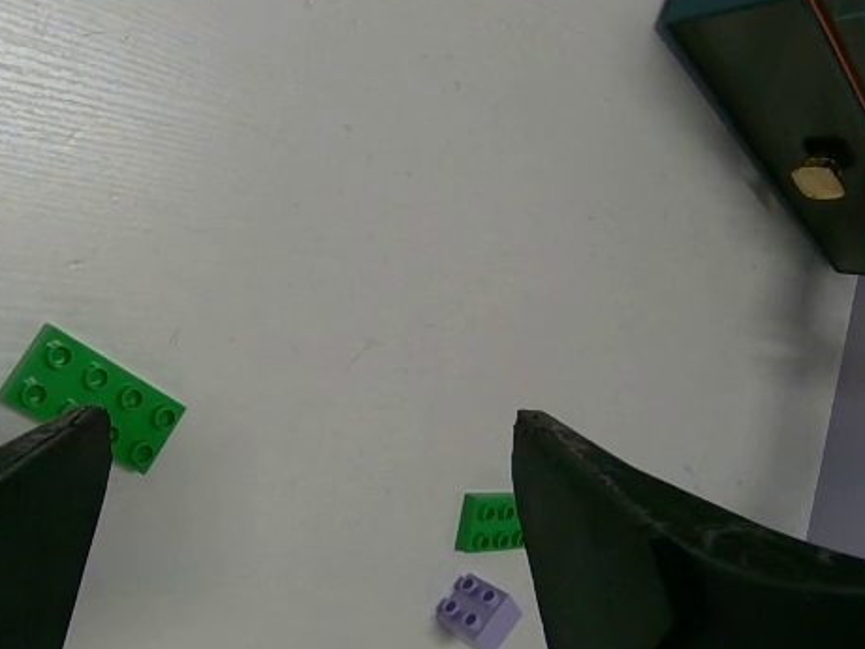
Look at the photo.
(1) Would the green plate brick seen at (61,373) need a longer hook than the lavender brick seen at (480,612) to pull it in to the camera?
Solution: No
(2) If the two objects switched spots, which would shift left in the camera's view, the lavender brick seen at (480,612) or the green plate brick seen at (61,373)?
Solution: The lavender brick
(3) With x increasing toward the image's left edge, which of the lavender brick seen at (480,612) or the green plate brick seen at (61,373) has the larger x?
Solution: The green plate brick
(4) For an observer way out past the lavender brick seen at (480,612) and the green plate brick seen at (61,373), facing the camera, which would be the foreground object, the green plate brick seen at (61,373) or the lavender brick seen at (480,612)?
Solution: The lavender brick
